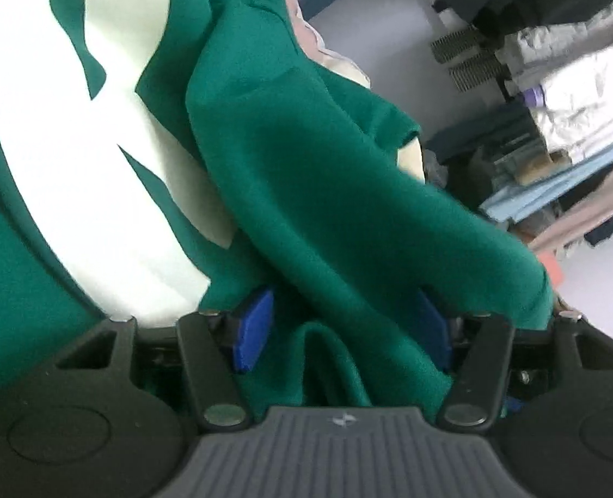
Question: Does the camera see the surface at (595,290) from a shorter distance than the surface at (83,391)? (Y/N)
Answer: N

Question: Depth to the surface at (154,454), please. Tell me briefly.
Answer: Around 0.05 metres.

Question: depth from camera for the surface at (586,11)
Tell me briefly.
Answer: Maybe 0.98 metres.

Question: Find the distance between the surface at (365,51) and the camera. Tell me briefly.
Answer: Around 2.25 metres.

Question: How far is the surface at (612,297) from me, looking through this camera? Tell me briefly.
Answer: Estimated at 2.05 metres.

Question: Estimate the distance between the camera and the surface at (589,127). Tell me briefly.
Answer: Roughly 1.24 metres from the viewpoint.

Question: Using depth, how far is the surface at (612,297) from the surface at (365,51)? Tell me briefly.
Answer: Approximately 2.23 metres.

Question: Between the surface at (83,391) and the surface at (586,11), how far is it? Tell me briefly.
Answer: The distance is about 1.59 metres.

